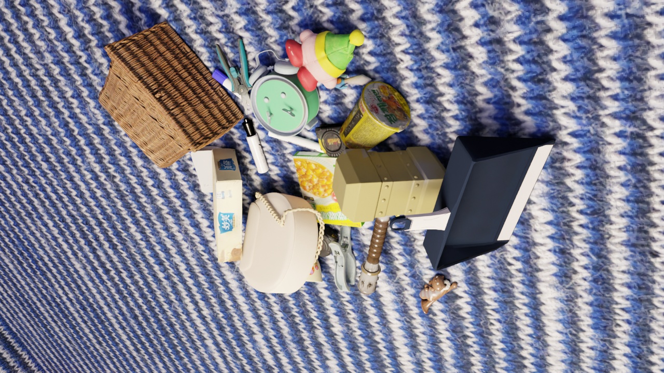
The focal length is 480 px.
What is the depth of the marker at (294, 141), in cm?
97.7
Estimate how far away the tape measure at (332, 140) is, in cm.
92.5
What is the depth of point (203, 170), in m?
1.102
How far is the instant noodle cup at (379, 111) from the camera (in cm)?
84.3
